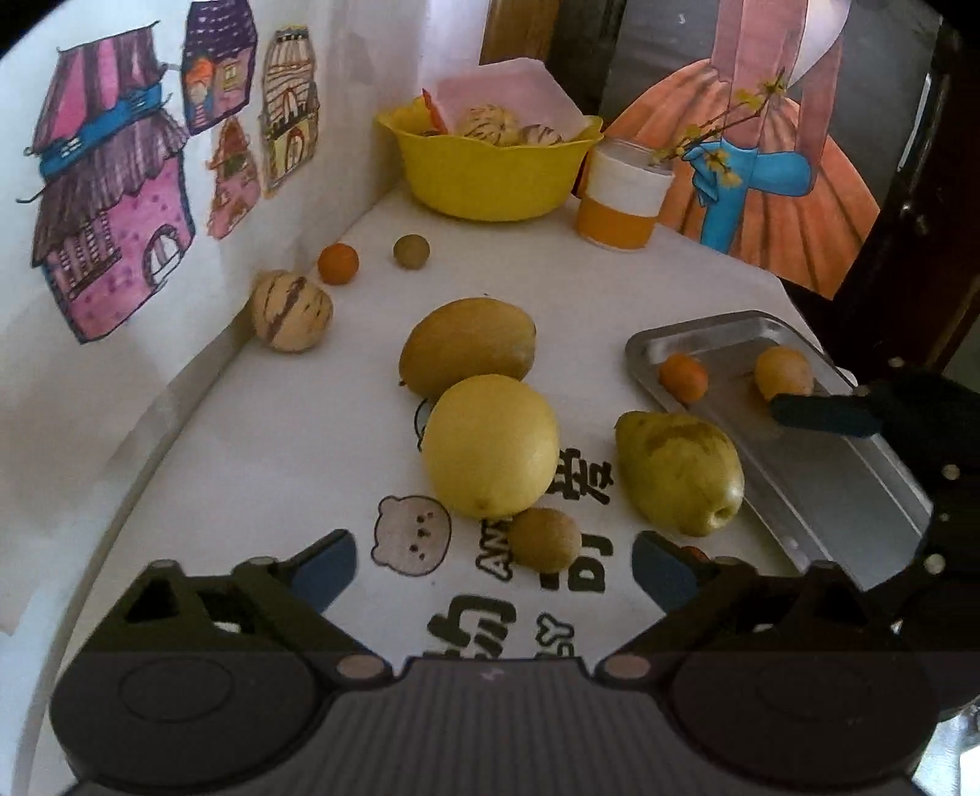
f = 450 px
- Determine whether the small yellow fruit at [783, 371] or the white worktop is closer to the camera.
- The white worktop
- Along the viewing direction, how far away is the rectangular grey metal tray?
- 24.2 cm
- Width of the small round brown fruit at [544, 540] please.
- 3.0 cm
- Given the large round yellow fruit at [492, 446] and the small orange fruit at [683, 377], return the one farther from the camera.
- The small orange fruit
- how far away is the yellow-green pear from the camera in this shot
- 17.7 cm
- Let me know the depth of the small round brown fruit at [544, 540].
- 17.1 cm
